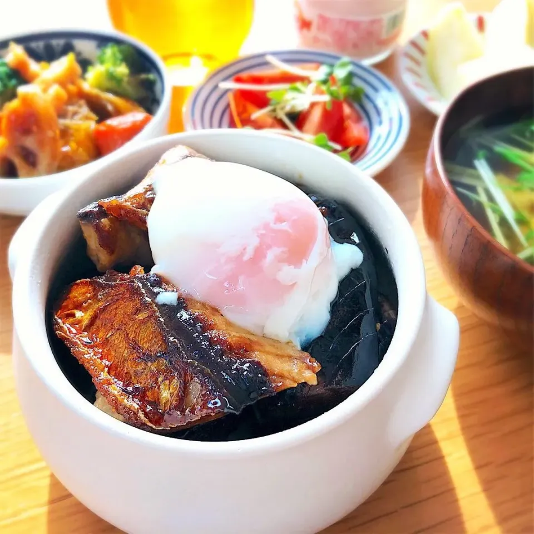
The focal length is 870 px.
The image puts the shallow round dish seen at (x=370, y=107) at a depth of 419 millimetres.
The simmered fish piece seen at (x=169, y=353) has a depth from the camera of 243 millimetres.
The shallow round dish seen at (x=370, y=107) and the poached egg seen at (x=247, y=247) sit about 187 millimetres from each other.
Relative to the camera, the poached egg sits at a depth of 255 millimetres.
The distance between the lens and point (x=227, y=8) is 422 millimetres.
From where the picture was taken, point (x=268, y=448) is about 222 millimetres away.
